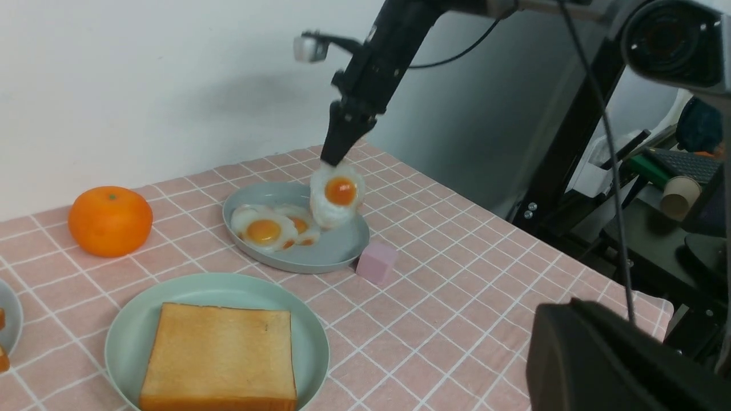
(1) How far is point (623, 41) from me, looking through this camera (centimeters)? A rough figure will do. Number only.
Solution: 40
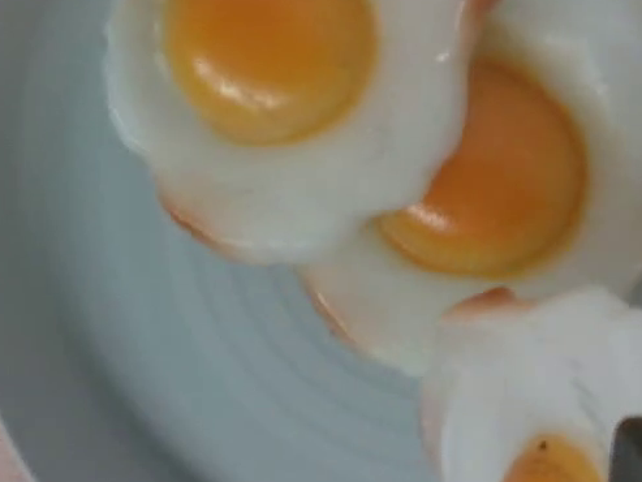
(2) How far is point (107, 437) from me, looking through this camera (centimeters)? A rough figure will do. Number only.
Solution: 24
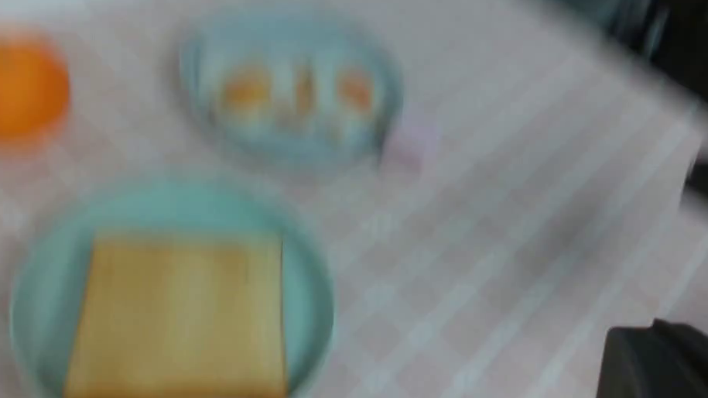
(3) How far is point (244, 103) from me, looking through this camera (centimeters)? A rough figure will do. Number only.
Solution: 60
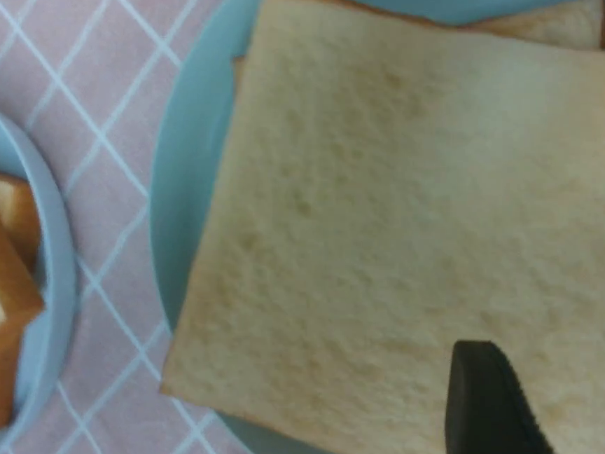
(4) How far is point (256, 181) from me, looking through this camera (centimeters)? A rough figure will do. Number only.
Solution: 18
